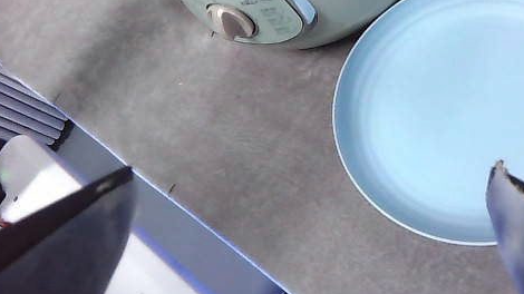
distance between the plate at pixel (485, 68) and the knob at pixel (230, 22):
7.7 inches
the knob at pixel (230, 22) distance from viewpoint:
15.1 inches
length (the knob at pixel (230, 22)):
1.5 inches
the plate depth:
14.6 inches
